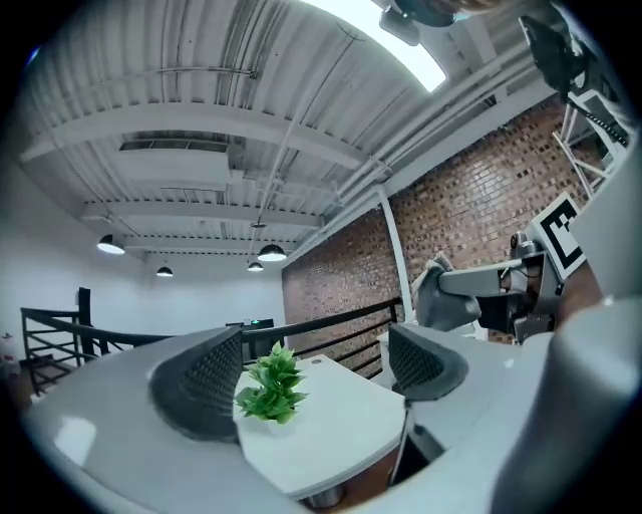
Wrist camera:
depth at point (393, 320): 179 centimeters
